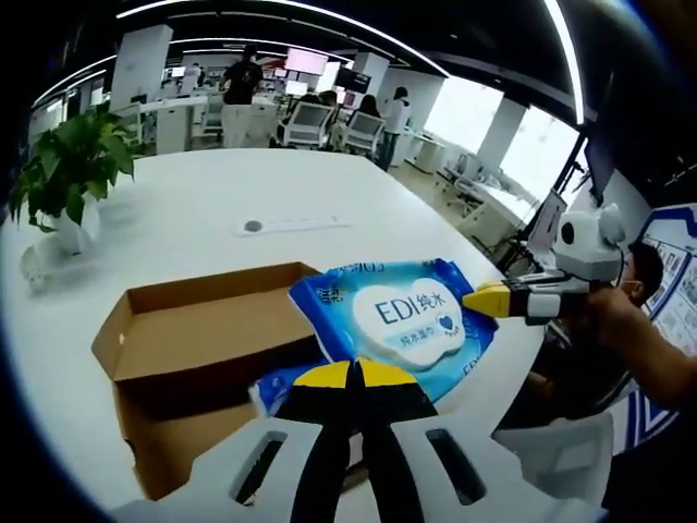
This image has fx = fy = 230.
**Question:** Is the open brown cardboard box @ x=186, y=328 out past 10 centimetres from the camera?
(1) No (2) Yes
**Answer:** 2

**Question:** Tell me how far into the scene point x=197, y=377 sits, measured from the camera.
(1) 16.7 centimetres (2) 23.5 centimetres
**Answer:** 1

**Question:** how far away is the white table @ x=218, y=196 from the camera in this shot
(1) 51.4 centimetres (2) 109.2 centimetres
**Answer:** 1

**Question:** If I drew a straight line from the open brown cardboard box @ x=186, y=328 to the white table @ x=218, y=196, how long would it be?
(1) 141.3 centimetres (2) 76.9 centimetres (3) 41.9 centimetres (4) 22.8 centimetres
**Answer:** 3

**Question:** Please compute the straight-line distance between point x=436, y=324 and point x=316, y=134.
(1) 115.2 centimetres (2) 177.9 centimetres (3) 274.9 centimetres (4) 74.5 centimetres
**Answer:** 3

**Question:** How far does the camera sit from point x=417, y=84?
(1) 469.0 centimetres (2) 235.4 centimetres (3) 934.3 centimetres (4) 118.2 centimetres
**Answer:** 1

